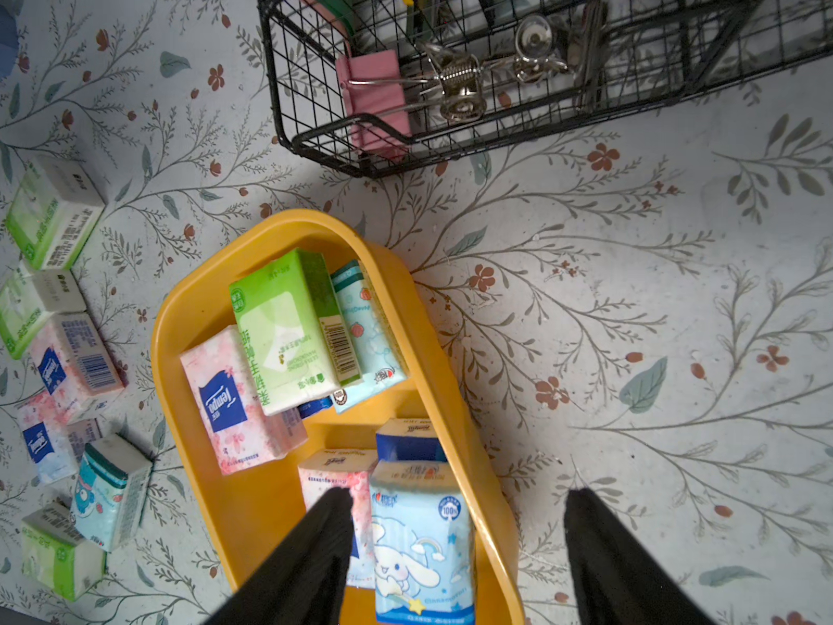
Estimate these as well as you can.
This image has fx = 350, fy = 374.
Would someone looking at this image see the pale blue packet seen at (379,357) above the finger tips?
Yes.
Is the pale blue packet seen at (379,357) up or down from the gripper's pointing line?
Shift down.
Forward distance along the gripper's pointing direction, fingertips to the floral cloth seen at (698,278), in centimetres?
Roughly 11.2cm.
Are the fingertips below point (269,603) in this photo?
No.
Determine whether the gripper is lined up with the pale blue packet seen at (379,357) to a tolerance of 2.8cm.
no
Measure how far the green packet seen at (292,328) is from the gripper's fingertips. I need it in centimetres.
It measures 13.6cm.
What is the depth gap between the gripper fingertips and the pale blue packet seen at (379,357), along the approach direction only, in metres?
Still 0.113m.
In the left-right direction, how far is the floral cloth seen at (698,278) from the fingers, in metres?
0.125m right, more or less.
